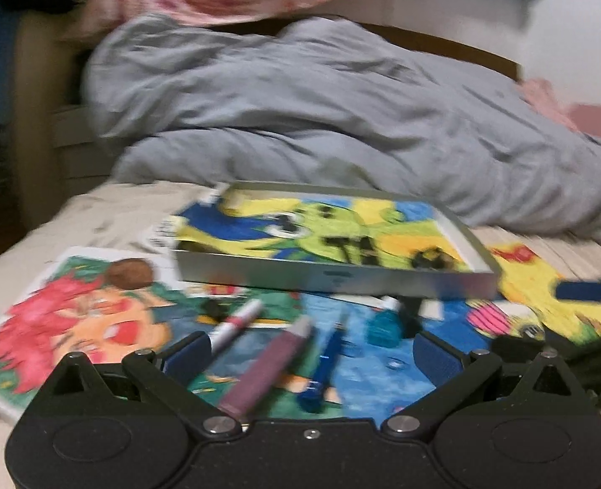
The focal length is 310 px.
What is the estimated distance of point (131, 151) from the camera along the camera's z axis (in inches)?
23.74

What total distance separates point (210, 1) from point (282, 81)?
29.46 inches

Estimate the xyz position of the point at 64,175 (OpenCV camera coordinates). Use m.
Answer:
(-0.903, -0.271, 0.926)

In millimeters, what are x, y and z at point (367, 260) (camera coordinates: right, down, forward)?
(70, 16, 324)

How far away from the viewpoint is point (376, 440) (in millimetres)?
52

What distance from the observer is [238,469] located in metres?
0.045

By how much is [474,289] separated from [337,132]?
36.5 cm

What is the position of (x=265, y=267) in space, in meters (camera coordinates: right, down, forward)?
(-0.033, 0.021, 0.293)

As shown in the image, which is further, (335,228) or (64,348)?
(335,228)

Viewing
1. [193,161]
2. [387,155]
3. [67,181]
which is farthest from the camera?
[67,181]

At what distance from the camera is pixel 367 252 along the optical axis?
13.15 inches

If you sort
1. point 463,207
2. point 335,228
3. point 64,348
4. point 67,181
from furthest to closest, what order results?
1. point 67,181
2. point 463,207
3. point 335,228
4. point 64,348

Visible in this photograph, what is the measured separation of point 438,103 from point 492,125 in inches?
5.03

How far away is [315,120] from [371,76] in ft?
0.551

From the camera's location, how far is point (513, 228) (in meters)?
0.467

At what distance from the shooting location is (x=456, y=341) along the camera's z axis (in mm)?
241

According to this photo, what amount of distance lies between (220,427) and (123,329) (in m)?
0.224

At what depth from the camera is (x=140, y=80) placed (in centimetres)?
60.5

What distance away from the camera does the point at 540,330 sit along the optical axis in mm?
239

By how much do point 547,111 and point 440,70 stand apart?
0.393 meters

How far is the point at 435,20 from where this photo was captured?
102.7 centimetres

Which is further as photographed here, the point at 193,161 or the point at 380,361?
the point at 193,161

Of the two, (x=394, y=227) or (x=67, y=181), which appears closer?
(x=394, y=227)
